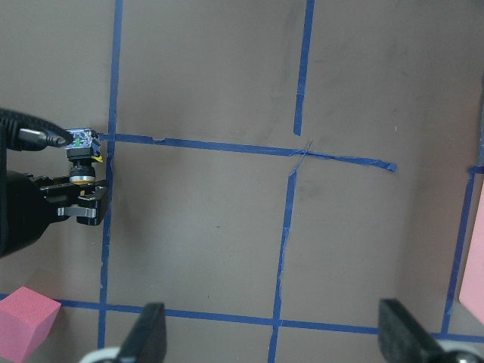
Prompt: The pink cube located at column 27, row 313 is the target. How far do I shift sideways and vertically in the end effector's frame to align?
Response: Left by 289mm, then down by 137mm.

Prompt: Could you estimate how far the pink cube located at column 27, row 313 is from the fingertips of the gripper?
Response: 416mm.

